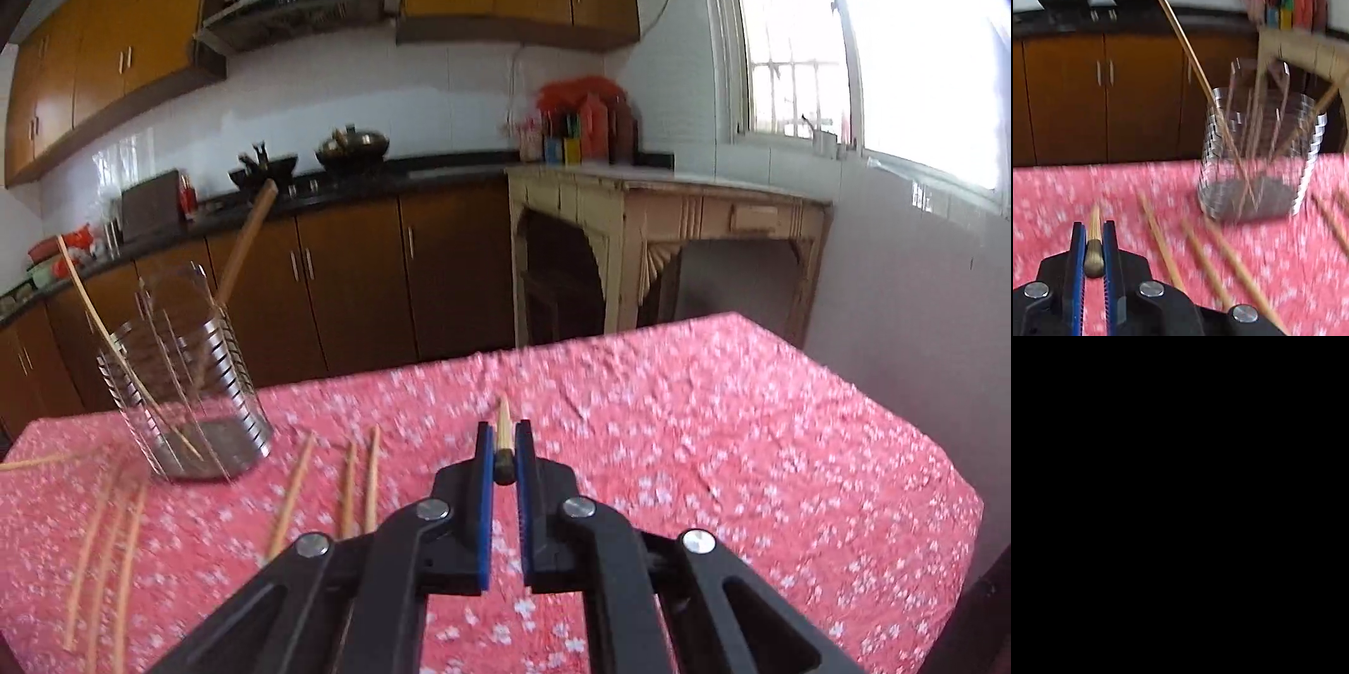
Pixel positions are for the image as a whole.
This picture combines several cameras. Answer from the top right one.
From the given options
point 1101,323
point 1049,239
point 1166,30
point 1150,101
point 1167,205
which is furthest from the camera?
point 1150,101

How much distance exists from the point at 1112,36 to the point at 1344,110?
0.984 meters

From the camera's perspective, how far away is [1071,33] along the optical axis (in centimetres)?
114.3

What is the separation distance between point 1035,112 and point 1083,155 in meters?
0.329

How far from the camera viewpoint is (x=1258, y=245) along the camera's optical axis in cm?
31.4

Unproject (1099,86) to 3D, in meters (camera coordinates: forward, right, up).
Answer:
(1.303, -0.364, 0.374)

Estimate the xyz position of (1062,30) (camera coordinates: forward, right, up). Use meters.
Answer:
(1.126, -0.482, 0.598)

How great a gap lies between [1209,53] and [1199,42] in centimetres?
7.4

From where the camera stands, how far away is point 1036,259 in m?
0.254

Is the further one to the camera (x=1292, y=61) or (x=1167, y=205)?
(x=1292, y=61)

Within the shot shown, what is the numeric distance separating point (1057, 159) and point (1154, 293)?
1489 mm

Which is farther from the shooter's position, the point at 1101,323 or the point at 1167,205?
the point at 1167,205

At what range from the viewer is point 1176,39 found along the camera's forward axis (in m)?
1.299

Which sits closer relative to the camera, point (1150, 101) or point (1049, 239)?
point (1049, 239)

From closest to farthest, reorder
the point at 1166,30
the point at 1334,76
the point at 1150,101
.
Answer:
the point at 1334,76 < the point at 1166,30 < the point at 1150,101

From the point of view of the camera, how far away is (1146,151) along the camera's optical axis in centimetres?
155.3

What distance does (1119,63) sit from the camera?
127.7 cm

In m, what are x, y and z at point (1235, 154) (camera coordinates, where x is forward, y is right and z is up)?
(0.303, 0.055, 0.013)

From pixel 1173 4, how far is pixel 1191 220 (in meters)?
1.741

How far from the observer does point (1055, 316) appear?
6.8 cm

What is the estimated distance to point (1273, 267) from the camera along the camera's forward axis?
28.9cm

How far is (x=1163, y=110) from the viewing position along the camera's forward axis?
4.783 ft

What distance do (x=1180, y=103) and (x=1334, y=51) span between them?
0.804 metres
